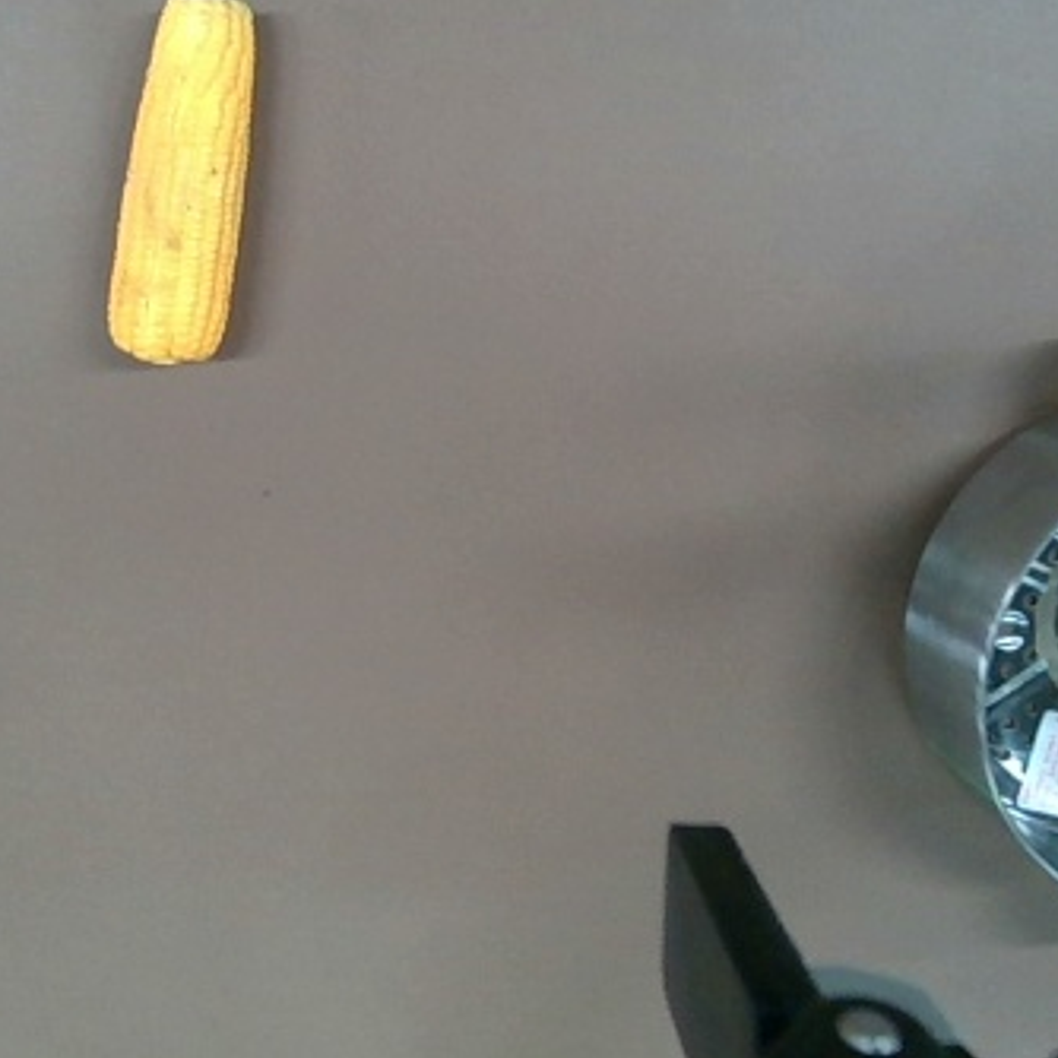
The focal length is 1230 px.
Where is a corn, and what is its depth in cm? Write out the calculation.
Pixel: (188, 150)
Opposite edges: (129, 172), (242, 187)
Apparent size = sqrt((242 - 129)^2 + (187 - 172)^2) = 114 px
Actual size: about 4.7 cm
Depth = focal length * actual size / apparent size = 1230 * 4.7 / 114 = 50.7 cm
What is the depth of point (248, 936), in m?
0.626
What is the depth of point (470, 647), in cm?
60.0
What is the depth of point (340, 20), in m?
0.540
